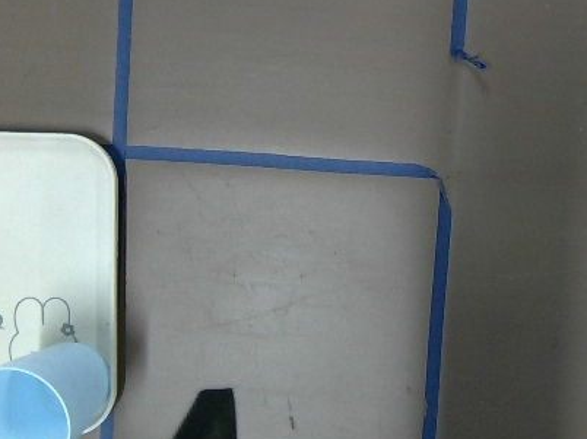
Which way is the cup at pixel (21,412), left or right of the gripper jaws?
left

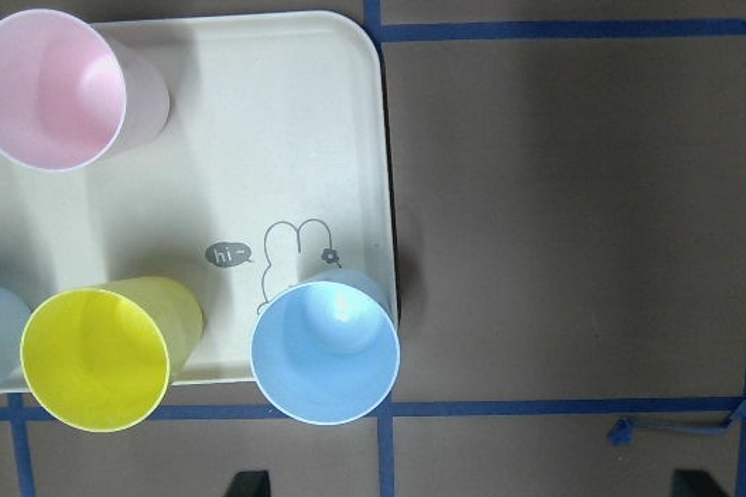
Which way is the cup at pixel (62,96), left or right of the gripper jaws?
left

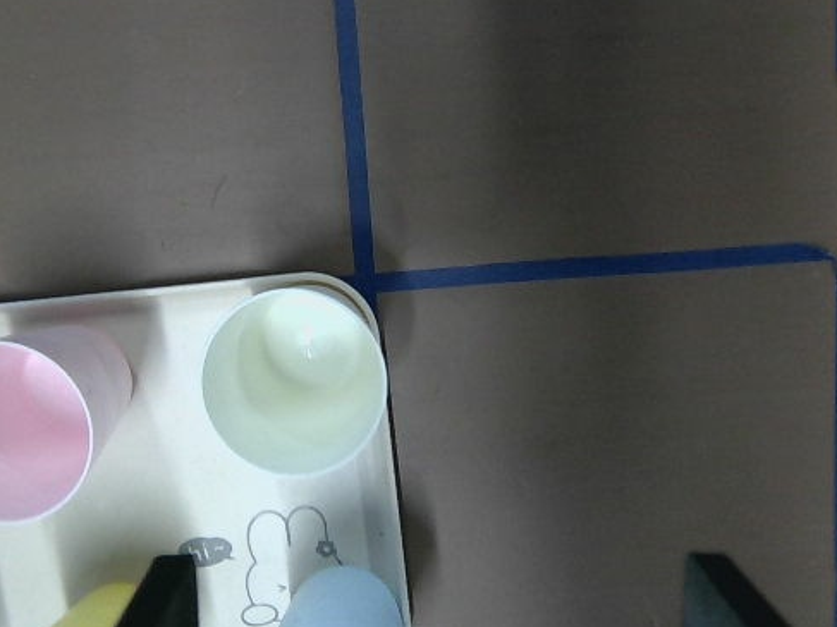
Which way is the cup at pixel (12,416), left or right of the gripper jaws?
left

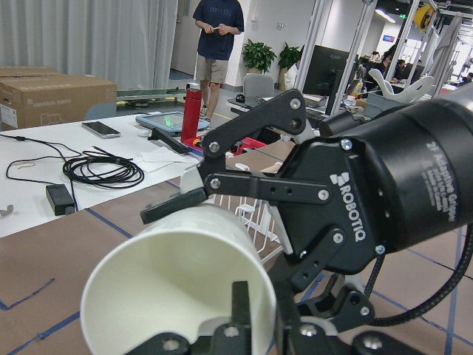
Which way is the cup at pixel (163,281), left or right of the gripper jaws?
left

